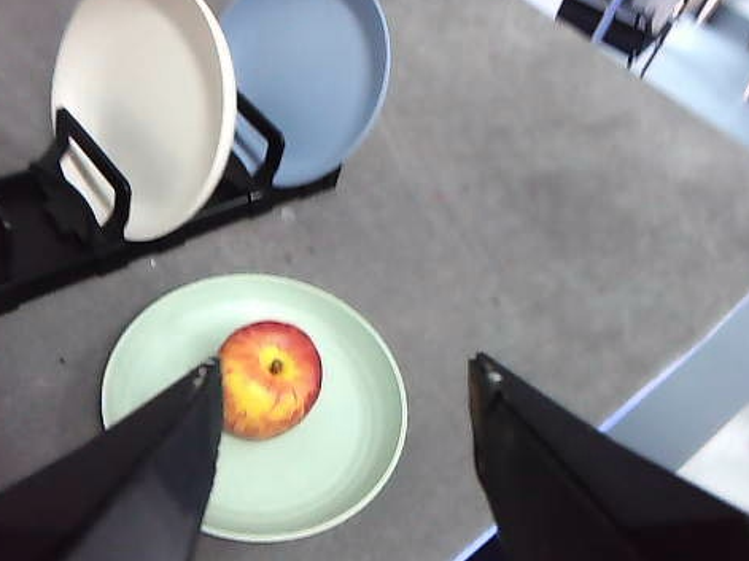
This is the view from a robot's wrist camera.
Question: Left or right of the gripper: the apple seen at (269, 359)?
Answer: Left.

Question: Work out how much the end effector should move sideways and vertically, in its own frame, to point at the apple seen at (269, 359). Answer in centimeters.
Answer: 5.0 cm to the left, 16.1 cm down.

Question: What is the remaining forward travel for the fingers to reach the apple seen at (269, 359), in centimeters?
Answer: Approx. 29.0 cm.

